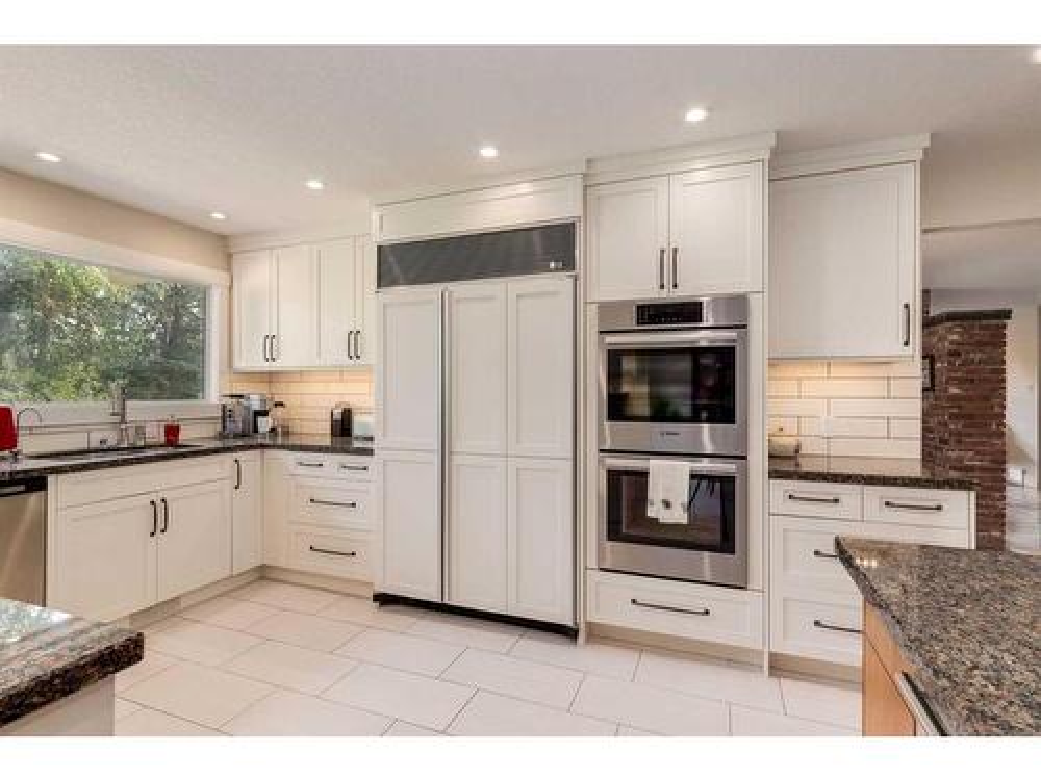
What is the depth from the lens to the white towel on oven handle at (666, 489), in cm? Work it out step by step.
Edges: (668, 460), (668, 524)
Physical span parallel to the image plane ≈ 29.9 cm
Span in the image = 524 - 460 = 64 px
Focal length ≈ 520 px
Distance from the camera = focal length × physical span / span in the image = 520 × 29.9 / 64 = 242.9 cm
